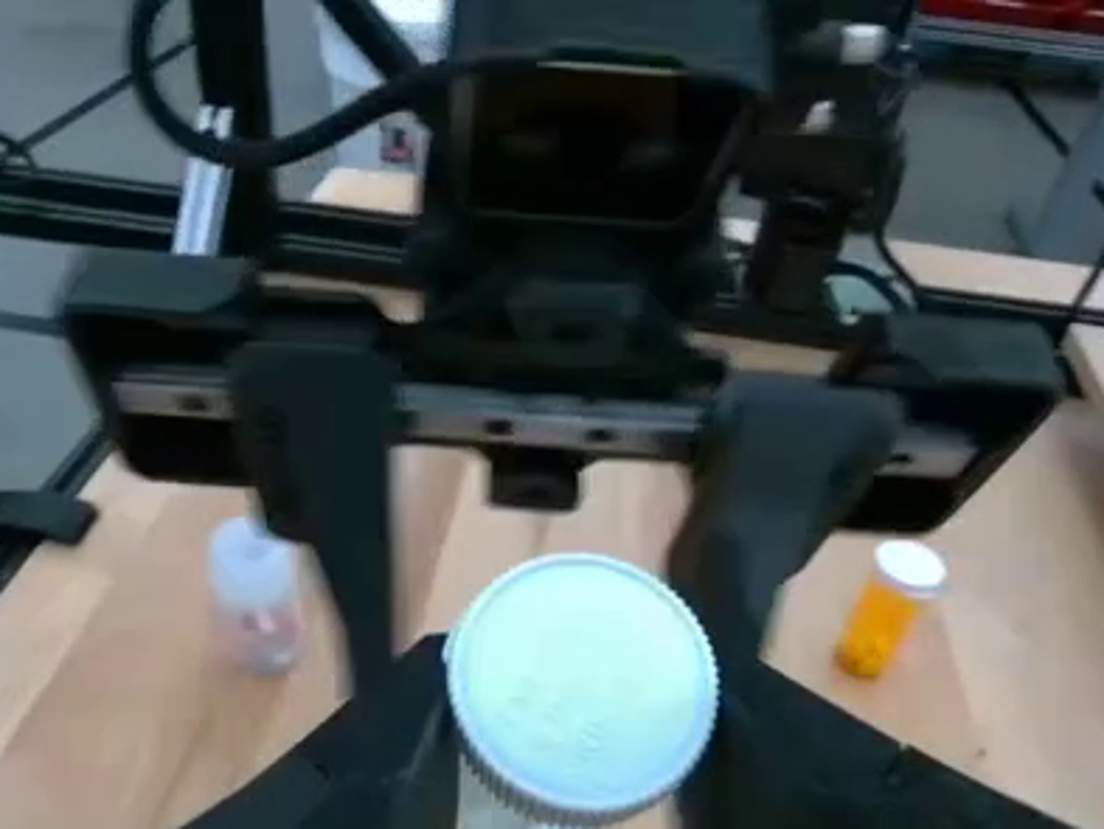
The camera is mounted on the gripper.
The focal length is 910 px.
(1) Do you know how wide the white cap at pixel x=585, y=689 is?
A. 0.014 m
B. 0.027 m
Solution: B.
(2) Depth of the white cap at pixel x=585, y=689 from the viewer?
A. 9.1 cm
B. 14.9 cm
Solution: A.
